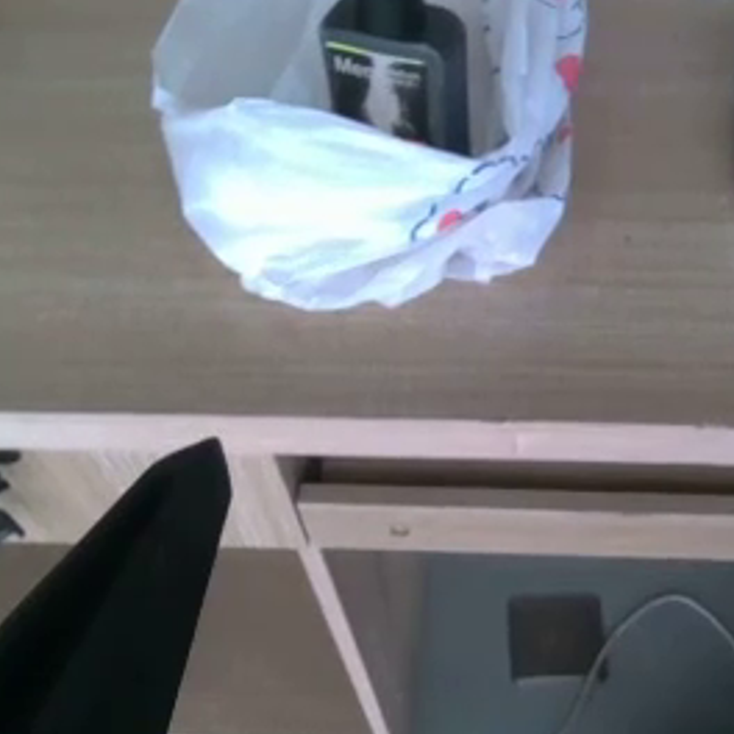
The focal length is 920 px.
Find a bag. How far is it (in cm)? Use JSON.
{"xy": [343, 212], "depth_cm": 40.7}
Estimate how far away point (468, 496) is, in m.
0.510
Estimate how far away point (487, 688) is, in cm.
107.6
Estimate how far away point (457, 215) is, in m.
0.418
